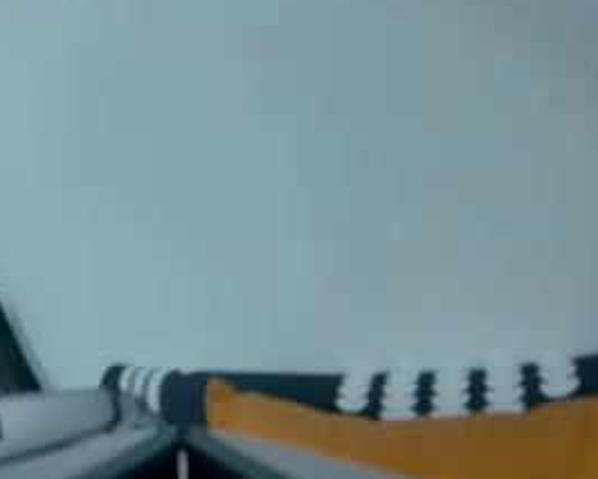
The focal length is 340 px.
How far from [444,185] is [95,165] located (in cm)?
66.1

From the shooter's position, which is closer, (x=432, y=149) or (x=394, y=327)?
(x=432, y=149)

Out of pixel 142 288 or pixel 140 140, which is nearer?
pixel 140 140

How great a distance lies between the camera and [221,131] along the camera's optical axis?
0.499 m

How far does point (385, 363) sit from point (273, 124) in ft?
1.228

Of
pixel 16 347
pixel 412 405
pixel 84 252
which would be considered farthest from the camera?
pixel 16 347

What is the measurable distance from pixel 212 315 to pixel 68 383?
39.35 inches

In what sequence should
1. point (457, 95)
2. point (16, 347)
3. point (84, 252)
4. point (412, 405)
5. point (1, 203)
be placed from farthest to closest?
point (16, 347) → point (1, 203) → point (84, 252) → point (412, 405) → point (457, 95)

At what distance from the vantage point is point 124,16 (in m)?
0.498

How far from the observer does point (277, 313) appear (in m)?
0.550

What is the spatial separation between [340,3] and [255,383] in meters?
0.586

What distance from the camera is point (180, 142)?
1.757ft

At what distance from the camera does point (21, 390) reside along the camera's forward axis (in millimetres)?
1144

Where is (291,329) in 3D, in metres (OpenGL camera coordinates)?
(-0.009, -0.145, -0.547)

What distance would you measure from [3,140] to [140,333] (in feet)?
2.671

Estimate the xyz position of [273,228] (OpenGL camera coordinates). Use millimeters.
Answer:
(-38, 17, -512)

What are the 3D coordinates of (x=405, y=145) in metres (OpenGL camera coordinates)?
(0.128, 0.110, -0.410)

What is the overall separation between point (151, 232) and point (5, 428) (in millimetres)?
562

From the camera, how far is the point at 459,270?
0.423 meters

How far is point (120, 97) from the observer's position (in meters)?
0.560

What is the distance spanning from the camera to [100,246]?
71.5 cm

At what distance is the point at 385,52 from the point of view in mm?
385
